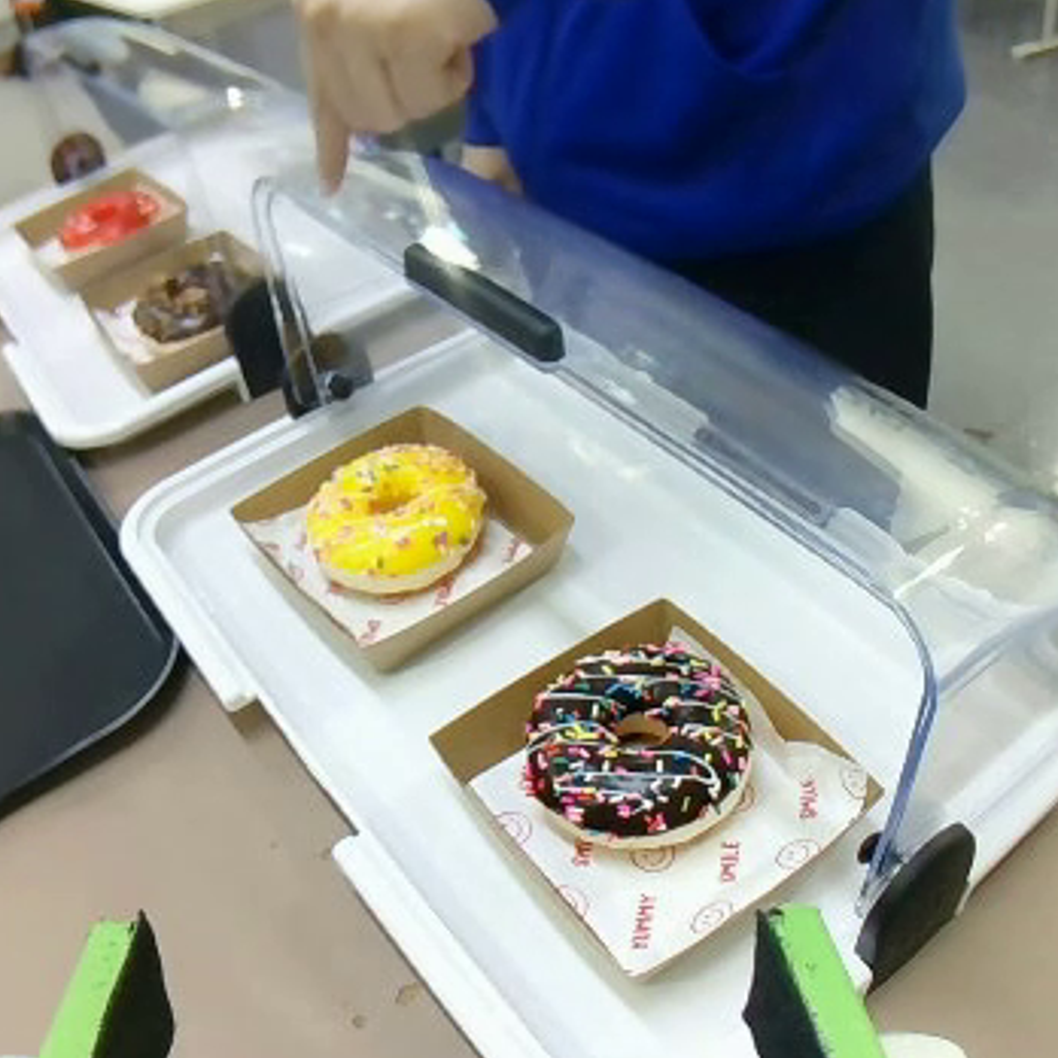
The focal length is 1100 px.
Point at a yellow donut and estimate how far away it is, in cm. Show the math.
Location: (399, 515)
Edge pixels: (317, 559), (474, 480)
Size in the image = √((474 - 317)² + (559 - 480)²) = 176 px
True size ≈ 9.0 cm
Depth = focal length · true size / size in the image = 1100 · 9.0 / 176 = 56.2 cm
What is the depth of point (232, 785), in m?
0.493
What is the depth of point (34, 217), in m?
0.911
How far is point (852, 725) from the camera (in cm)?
47.1
